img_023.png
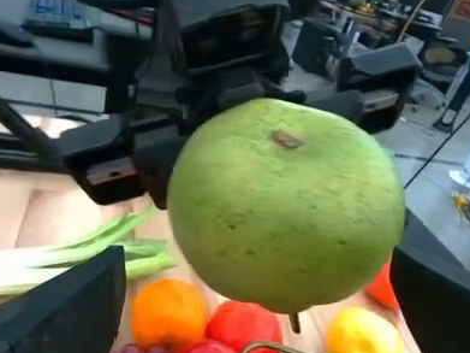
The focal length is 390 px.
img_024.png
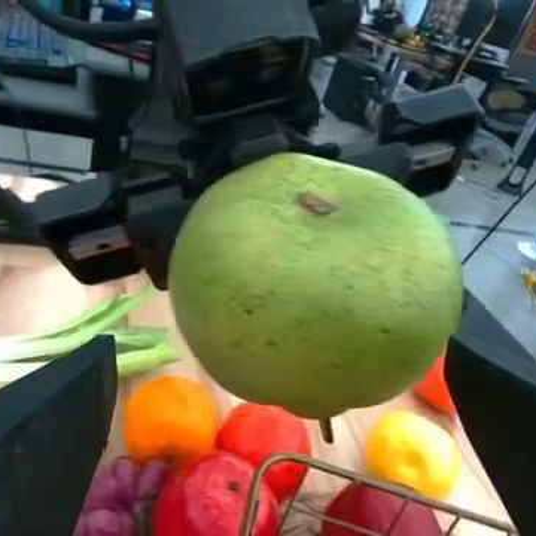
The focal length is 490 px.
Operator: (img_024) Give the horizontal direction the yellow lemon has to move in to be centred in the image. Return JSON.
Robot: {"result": "left"}
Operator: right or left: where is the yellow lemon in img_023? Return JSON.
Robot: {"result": "right"}
